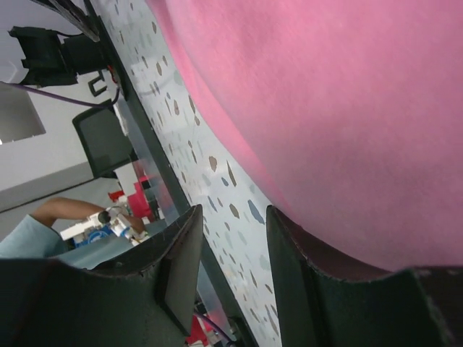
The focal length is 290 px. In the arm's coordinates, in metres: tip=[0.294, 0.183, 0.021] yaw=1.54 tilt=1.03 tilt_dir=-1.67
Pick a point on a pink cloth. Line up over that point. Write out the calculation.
Pink cloth: pixel (331, 97)
Going straight down, the gripper lands at: (263, 198)
Offset right in the image ≈ 0.032 m
Offset up in the image ≈ 0.080 m
Image right, in the arm's axes = (cos(yaw), sin(yaw)) = (cos(1.54), sin(1.54)) = (0.031, 1.000)
Image up, in the arm's axes = (-sin(yaw), cos(yaw)) = (-1.000, 0.031)
Move = offset right × image right + offset up × image up = 0.032 × (0.031, 1.000) + 0.080 × (-1.000, 0.031) = (-0.079, 0.034) m
Target = tip + move = (0.294, 0.183) + (-0.079, 0.034) = (0.215, 0.217) m
Distance to move = √((-0.079)² + 0.034²) = 0.086 m
Lined up already (within 0.02 m)? 0.086 ≥ 0.02, so no
